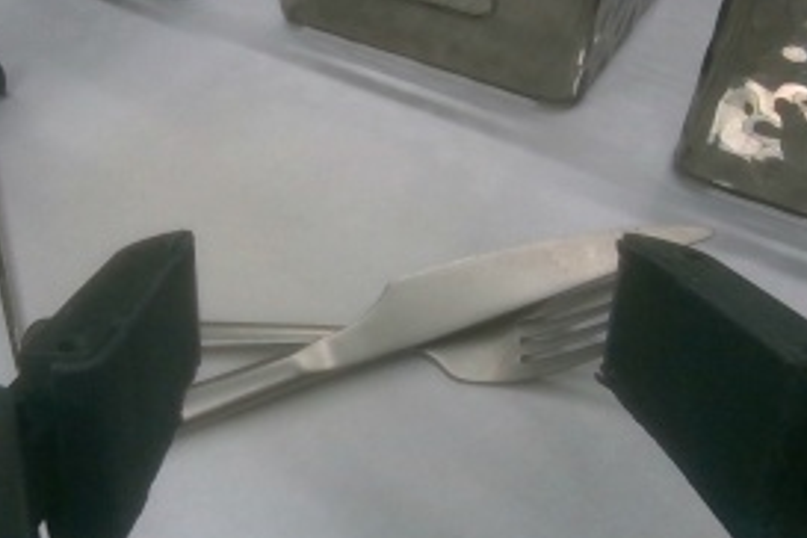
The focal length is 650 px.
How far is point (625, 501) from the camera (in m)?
0.158
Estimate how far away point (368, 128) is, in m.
0.258
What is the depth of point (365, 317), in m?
0.197
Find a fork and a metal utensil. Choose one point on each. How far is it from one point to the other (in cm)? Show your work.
Fork: at (536, 341), depth ≈ 18.5 cm
Metal utensil: at (447, 300), depth ≈ 20.2 cm
Difference in the image plane ≈ 2.5 cm
Depth difference = 20.2 - 18.5 = 1.7 cm
Total distance = √(difference in the image plane² + depth difference²) = √(2.5² + 1.7²) = 3.0 cm
